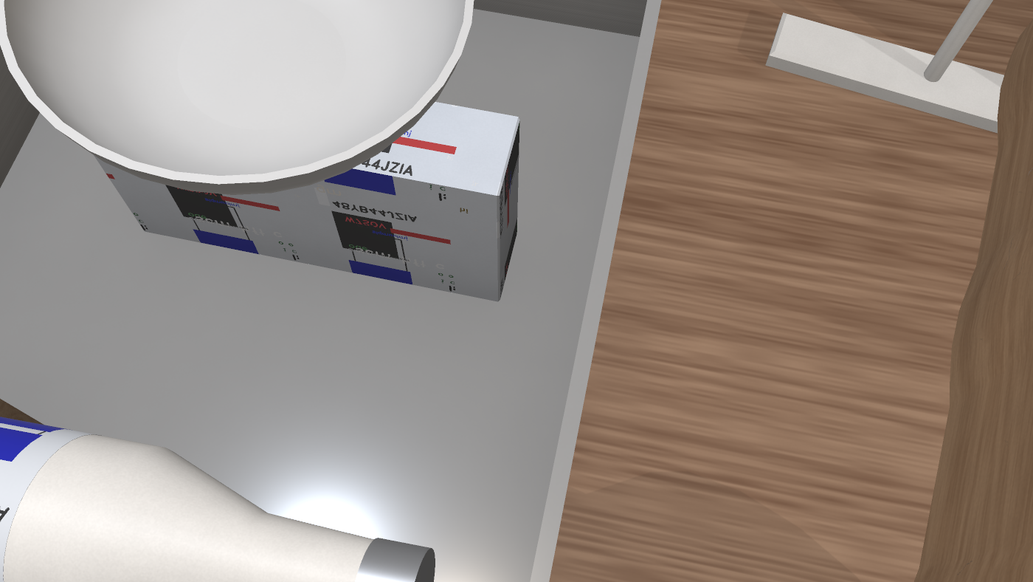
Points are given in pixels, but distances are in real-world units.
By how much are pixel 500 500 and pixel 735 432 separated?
0.348 ft

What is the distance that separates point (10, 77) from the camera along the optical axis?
43.2cm

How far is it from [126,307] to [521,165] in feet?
0.64

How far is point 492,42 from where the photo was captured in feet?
1.57

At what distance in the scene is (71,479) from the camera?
0.874ft

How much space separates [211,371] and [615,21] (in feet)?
0.88

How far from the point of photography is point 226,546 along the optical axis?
0.870 feet

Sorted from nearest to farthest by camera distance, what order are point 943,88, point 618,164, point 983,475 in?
point 983,475
point 618,164
point 943,88

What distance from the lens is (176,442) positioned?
38.8 cm

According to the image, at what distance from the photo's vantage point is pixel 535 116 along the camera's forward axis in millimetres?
458

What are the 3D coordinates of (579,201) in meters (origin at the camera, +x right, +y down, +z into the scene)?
(0.030, -0.043, 0.437)

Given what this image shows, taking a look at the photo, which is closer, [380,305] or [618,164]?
[618,164]

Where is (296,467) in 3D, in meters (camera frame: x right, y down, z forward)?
(-0.093, 0.075, 0.383)

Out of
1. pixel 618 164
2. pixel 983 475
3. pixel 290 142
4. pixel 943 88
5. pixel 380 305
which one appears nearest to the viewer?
pixel 983 475

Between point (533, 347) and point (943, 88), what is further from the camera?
point (943, 88)

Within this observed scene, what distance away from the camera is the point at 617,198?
245 millimetres

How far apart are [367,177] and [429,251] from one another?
0.171 ft

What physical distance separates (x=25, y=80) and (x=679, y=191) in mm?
283

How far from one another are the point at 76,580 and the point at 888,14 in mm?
462

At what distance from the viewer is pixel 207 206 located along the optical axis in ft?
1.29

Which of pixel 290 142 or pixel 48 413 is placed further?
pixel 48 413

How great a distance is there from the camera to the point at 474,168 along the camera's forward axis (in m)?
0.34

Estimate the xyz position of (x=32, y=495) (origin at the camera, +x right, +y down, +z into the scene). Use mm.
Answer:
(-141, 60, 263)
